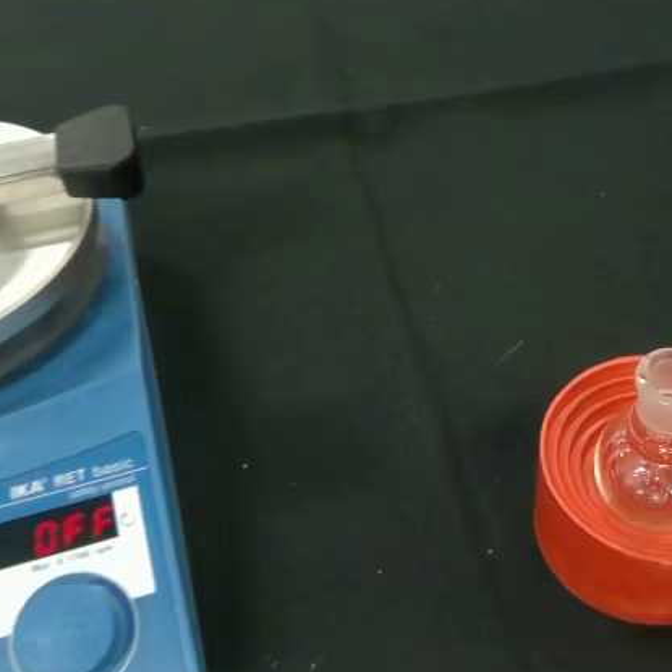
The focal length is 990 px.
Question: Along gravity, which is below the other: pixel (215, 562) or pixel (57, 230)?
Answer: Pixel (215, 562).

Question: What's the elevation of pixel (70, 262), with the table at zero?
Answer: 8.5 centimetres.

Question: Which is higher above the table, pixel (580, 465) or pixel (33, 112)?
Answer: Pixel (580, 465).

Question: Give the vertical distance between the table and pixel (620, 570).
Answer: 3.5 centimetres.

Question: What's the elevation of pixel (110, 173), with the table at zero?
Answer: 11.3 centimetres.

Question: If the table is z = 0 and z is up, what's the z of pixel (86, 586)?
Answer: 4.3 centimetres.

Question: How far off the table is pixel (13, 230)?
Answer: 9.1 centimetres.

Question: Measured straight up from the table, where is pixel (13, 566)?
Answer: 4.3 centimetres.

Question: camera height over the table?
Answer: 36.1 centimetres.

